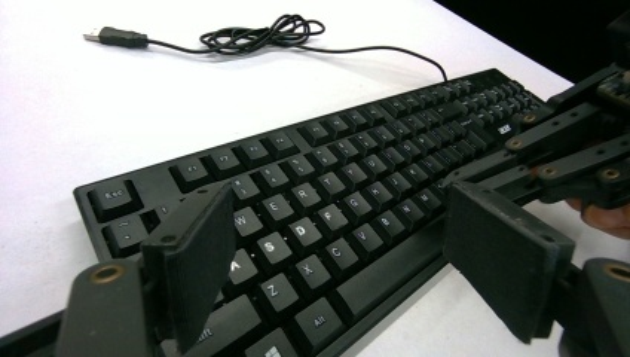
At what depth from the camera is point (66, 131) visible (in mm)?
194

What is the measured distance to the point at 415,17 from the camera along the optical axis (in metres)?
0.492

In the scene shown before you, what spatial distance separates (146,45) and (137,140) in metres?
0.113

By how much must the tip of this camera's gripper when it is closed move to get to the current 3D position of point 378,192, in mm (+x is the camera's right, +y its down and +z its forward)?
(29, 1, 82)

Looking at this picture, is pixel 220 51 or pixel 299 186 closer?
pixel 299 186

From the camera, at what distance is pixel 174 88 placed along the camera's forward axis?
0.245 meters

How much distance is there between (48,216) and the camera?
15.8 cm

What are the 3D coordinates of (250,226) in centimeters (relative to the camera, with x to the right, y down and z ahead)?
(-3.2, 2.3, 15.8)

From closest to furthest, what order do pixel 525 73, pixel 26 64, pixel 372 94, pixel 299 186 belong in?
pixel 299 186 < pixel 26 64 < pixel 372 94 < pixel 525 73

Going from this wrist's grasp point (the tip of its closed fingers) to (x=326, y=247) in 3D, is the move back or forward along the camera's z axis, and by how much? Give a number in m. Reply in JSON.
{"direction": "forward", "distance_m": 0.049}

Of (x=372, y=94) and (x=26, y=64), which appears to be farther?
(x=372, y=94)

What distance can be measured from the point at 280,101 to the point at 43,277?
0.189m

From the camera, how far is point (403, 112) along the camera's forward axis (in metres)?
0.264

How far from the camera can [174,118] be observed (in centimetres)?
22.4

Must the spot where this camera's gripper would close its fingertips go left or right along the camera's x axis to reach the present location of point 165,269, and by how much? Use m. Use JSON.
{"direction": "left", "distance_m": 0.040}

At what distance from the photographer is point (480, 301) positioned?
0.188m

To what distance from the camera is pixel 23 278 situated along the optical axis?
138 millimetres

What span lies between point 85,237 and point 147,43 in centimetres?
18.3

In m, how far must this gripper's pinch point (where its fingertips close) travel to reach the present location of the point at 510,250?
0.054

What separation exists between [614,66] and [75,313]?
0.860 ft

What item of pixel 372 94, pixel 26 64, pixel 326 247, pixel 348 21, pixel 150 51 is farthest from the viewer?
pixel 348 21

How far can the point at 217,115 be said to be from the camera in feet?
0.779

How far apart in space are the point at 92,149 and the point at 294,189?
4.86 inches

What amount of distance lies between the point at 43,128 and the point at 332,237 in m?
0.183

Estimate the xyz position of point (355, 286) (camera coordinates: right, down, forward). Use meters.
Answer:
(0.019, 0.051, 0.154)

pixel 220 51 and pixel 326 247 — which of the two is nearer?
pixel 326 247

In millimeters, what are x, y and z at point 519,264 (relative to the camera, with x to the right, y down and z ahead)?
(45, 19, 70)
